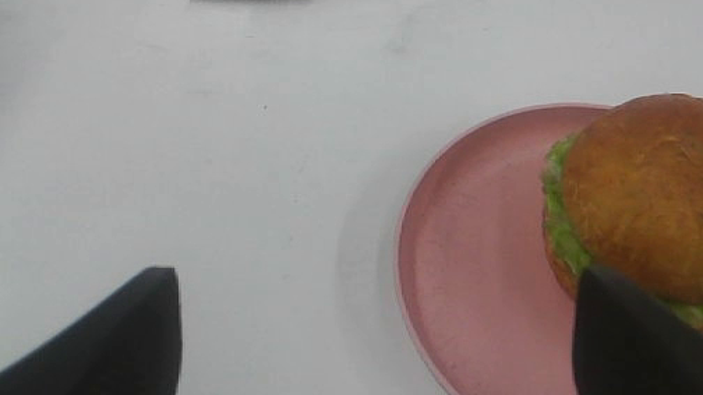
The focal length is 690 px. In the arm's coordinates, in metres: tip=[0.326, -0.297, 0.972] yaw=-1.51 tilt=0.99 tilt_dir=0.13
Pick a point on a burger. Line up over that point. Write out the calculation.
Burger: at (673, 194)
Going straight down, the gripper lands: below the picture
Offset right in the picture ~ 0.118 m
Offset up in the picture ~ 0.112 m
Picture right, in the arm's axes = (cos(yaw), sin(yaw)) = (cos(-1.51), sin(-1.51)) = (0.061, -0.998)
Picture up, in the arm's axes = (-sin(yaw), cos(yaw)) = (0.998, 0.061)
Move = offset right * picture right + offset up * picture up = 0.118 * (0.061, -0.998) + 0.112 * (0.998, 0.061) = (0.119, -0.111) m
New position = tip + move = (0.326, -0.297) + (0.119, -0.111) = (0.445, -0.408) m
Length of the move = sqrt(0.119**2 + (-0.111)**2) = 0.163 m
Lined up already (within 0.02 m)? 0.163 >= 0.02, so no
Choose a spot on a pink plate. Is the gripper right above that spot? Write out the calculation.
Pink plate: at (470, 260)
Going straight down, the gripper lands: below the picture
Offset right in the picture ~ 0.032 m
Offset up in the picture ~ 0.121 m
Picture right, in the arm's axes = (cos(yaw), sin(yaw)) = (cos(-1.51), sin(-1.51)) = (0.061, -0.998)
Picture up, in the arm's axes = (-sin(yaw), cos(yaw)) = (0.998, 0.061)
Move = offset right * picture right + offset up * picture up = 0.032 * (0.061, -0.998) + 0.121 * (0.998, 0.061) = (0.123, -0.025) m
New position = tip + move = (0.326, -0.297) + (0.123, -0.025) = (0.449, -0.322) m
Length of the move = sqrt(0.123**2 + (-0.025)**2) = 0.126 m
Lined up (within 0.02 m)? 0.126 >= 0.02, so no
